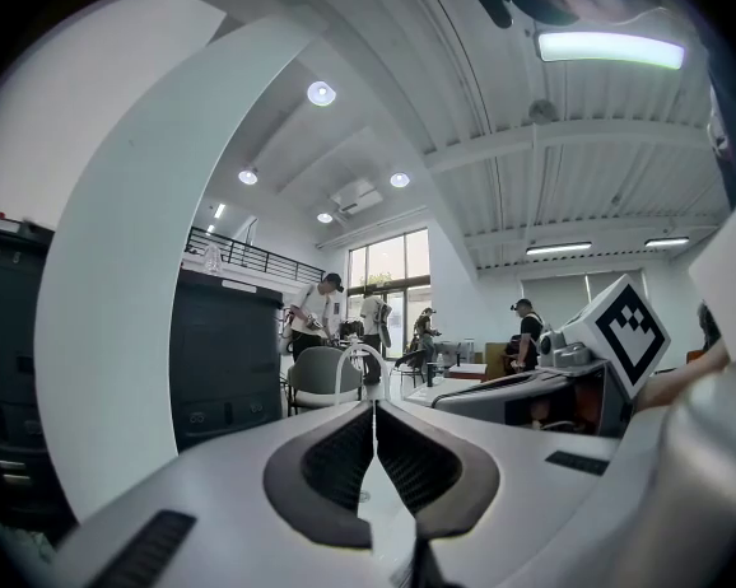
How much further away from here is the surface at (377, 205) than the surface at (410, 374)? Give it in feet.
How much farther the surface at (377, 205) is than the surface at (410, 374) from the camera: 11 ft.
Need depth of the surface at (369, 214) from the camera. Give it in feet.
In this image, the depth of the surface at (369, 214) is roughly 21 ft.
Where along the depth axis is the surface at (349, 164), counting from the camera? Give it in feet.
The camera's distance to the surface at (349, 164) comes out to 15 ft.
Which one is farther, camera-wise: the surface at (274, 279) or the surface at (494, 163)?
Of the two, the surface at (274, 279) and the surface at (494, 163), the farther is the surface at (274, 279).
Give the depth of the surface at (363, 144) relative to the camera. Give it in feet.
In this image, the depth of the surface at (363, 144) is roughly 13 ft.
